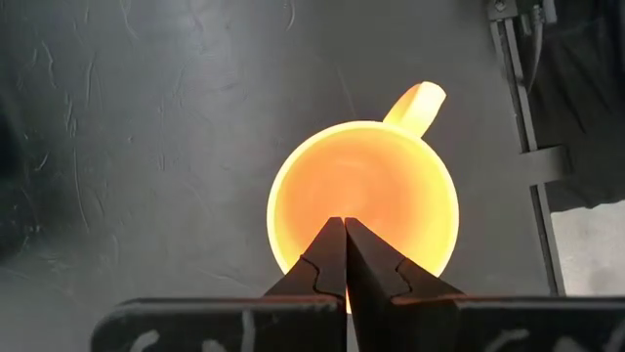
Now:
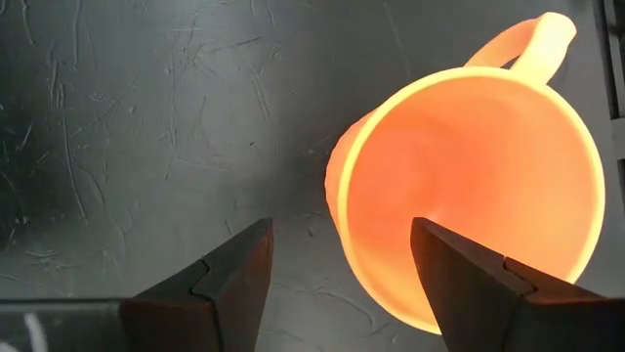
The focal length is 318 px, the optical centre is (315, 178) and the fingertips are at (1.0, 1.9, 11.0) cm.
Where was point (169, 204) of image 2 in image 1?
[157, 215]
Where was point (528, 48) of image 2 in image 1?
[409, 107]
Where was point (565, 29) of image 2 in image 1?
[437, 94]
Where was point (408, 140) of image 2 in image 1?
[351, 168]
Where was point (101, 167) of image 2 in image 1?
[102, 185]
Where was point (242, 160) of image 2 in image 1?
[218, 181]
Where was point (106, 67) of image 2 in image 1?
[111, 106]
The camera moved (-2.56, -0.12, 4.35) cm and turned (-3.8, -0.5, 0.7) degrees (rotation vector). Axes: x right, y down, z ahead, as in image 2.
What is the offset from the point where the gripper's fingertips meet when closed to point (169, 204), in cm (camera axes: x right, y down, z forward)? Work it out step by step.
Match in image 1: (157, 215)
Lens distortion: small
Without the rotation = (157, 215) rotated by (3.8, 0.5, -0.7) degrees = (162, 196)
Shift in y = 196 - 204 = -8 px, too small to triangulate
Depth by eye ≈ 18.5 cm
Right of the camera = (x - centre x) * depth / focal length = (169 - 315) * 18.5 / 318 = -8.5 cm
Down from the camera = (y - centre y) * depth / focal length = (204 - 178) * 18.5 / 318 = 1.5 cm
From the fingertips = (right, down, depth) - fingertips = (-8.5, 1.5, 18.5) - (1.0, 1.9, 11.0) = (-9.5, -0.4, 7.5) cm
Between the fingers? no
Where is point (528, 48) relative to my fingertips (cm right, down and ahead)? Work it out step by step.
Match in image 1: (409, 107)
Lens distortion: small
Without the rotation = (409, 107) rotated by (3.8, 0.5, -0.7) degrees = (413, 83)
Shift in x = 413 - 528 = -115 px
Pixels from centre = 413 - 315 = 98 px
Depth = (focal length * move right - pixels from centre * move ahead) / shift = (318 * (-2.56) - 98 * 4.35) / (-115) = (-814.08 - 426.3) / (-115) = -1240.38 / (-115) = 10.8 cm
Right of the camera ≈ 7.4 cm
Down from the camera ≈ -4.5 cm
From the fingertips = (right, down, depth) - fingertips = (7.4, -4.5, 10.8) - (1.0, 1.9, 11.0) = (6.4, -6.4, -0.2) cm
Between the fingers? no
